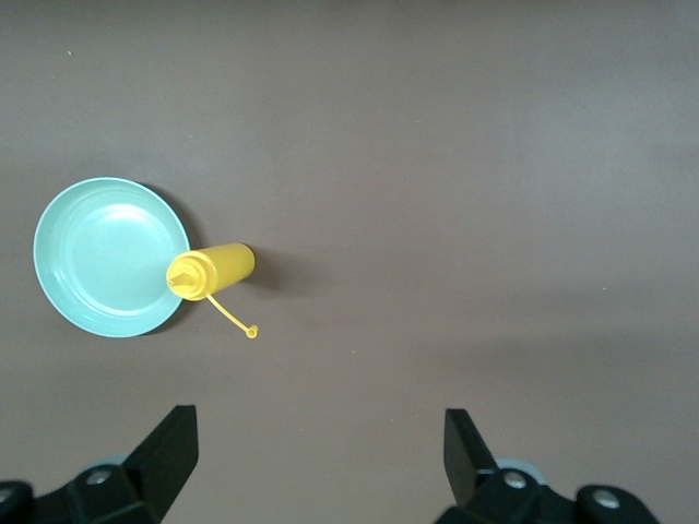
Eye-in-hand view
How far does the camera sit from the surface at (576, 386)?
approximately 21.0 inches
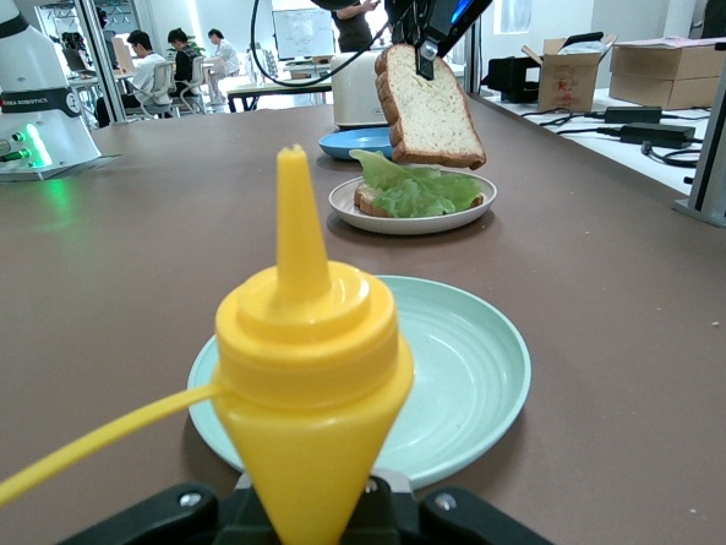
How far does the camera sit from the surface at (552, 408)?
approximately 10.4 inches
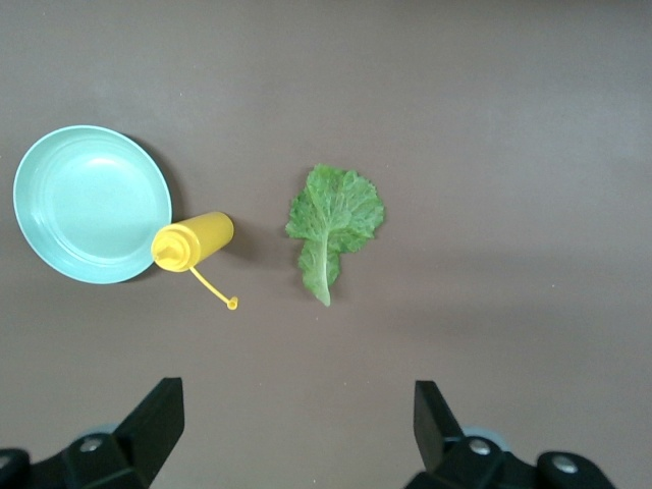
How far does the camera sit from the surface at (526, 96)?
approximately 18.9 inches
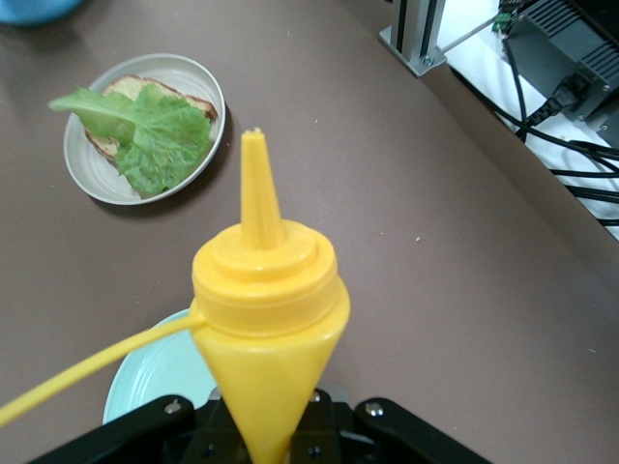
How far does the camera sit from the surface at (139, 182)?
approximately 15.8 inches
